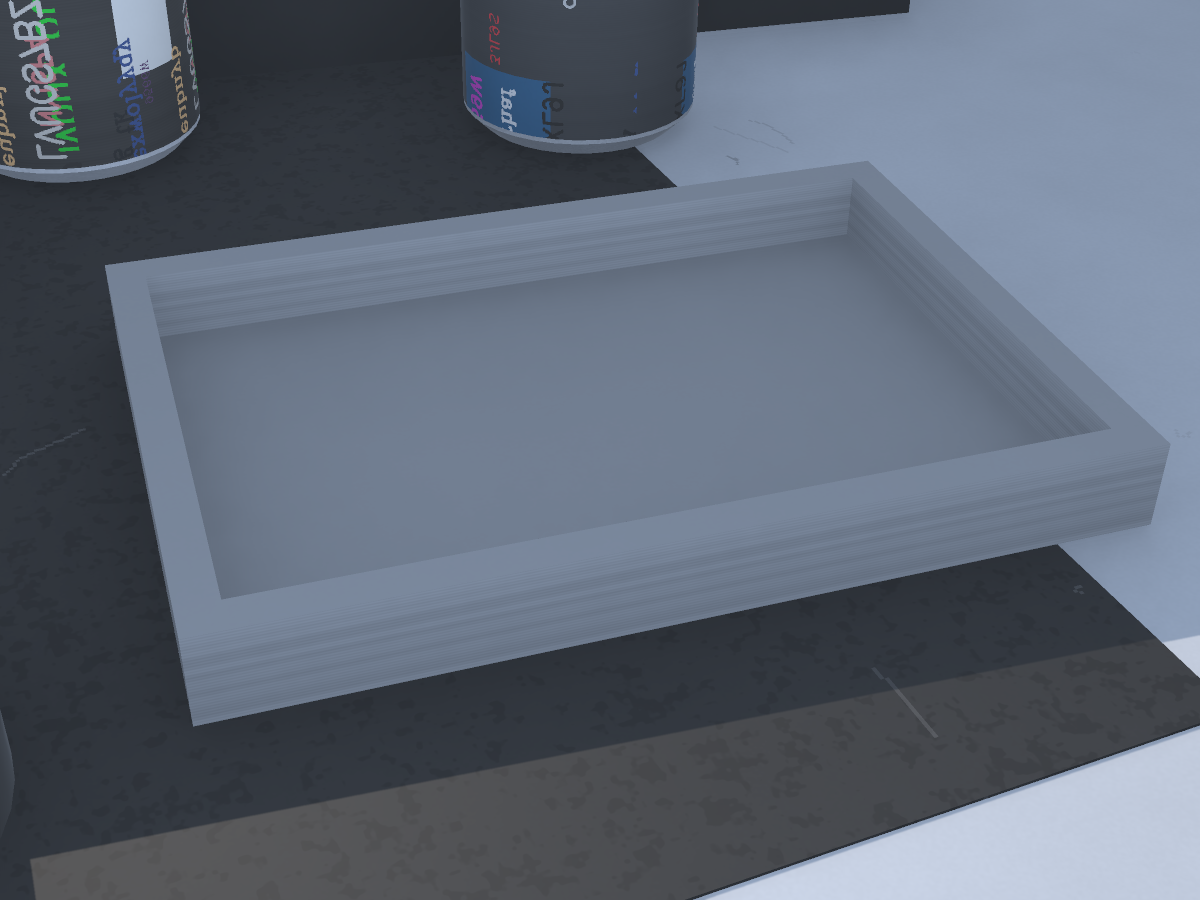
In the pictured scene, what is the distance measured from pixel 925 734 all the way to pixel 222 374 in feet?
0.449

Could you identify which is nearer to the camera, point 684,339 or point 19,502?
point 19,502

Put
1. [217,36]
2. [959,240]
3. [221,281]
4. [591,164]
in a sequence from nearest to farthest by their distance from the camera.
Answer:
[221,281]
[959,240]
[591,164]
[217,36]

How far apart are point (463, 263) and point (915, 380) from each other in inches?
3.37

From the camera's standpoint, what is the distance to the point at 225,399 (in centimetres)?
28.6

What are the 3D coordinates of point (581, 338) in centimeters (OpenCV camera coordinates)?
(-0.3, -2.0, 30.4)

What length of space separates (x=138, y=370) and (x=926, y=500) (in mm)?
125

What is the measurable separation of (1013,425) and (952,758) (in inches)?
3.07

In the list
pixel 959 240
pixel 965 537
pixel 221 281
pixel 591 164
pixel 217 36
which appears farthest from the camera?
pixel 217 36

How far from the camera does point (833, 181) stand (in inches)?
13.02

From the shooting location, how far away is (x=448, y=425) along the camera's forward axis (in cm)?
28.1

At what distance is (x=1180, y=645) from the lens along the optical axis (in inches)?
9.58

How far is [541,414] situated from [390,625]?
6.6 centimetres

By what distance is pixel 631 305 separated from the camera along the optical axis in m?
0.314

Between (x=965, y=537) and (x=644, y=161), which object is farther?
(x=644, y=161)

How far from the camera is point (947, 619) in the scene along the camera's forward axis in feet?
0.809

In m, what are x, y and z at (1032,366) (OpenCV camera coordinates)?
(0.071, -0.014, 0.279)

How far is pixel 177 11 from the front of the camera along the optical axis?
1.172 feet

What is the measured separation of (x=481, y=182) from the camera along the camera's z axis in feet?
1.189

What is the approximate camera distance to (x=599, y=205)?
1.051ft

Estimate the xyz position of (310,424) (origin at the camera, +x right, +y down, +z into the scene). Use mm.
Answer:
(-48, -4, 280)

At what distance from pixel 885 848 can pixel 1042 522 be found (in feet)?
0.224
